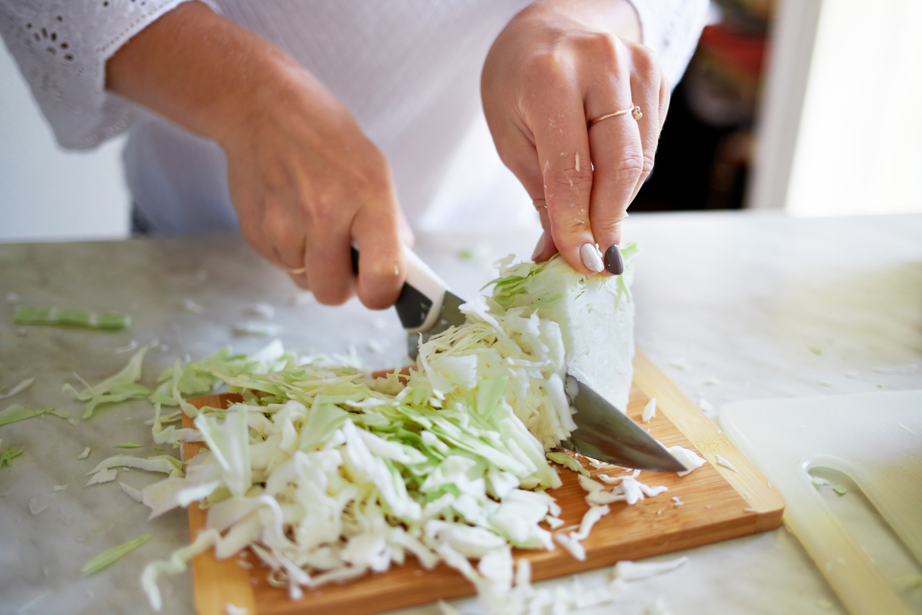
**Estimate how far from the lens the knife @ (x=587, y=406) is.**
36.6 centimetres or so.

